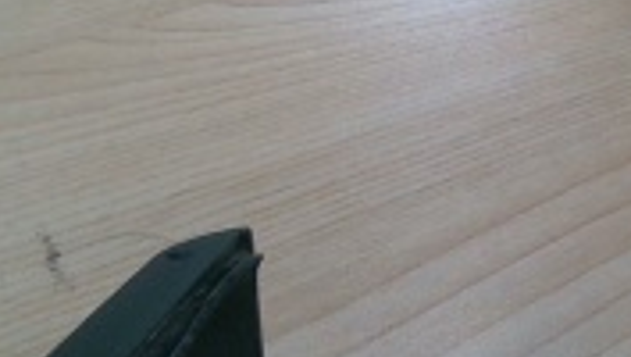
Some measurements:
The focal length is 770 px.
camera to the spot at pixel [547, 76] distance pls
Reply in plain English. The camera is separated from the spot at pixel [547, 76] by 204 mm.
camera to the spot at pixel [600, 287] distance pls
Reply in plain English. The camera is separated from the spot at pixel [600, 287] by 163 mm.
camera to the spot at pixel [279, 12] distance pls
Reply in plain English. The camera is separated from the spot at pixel [279, 12] by 222 mm.
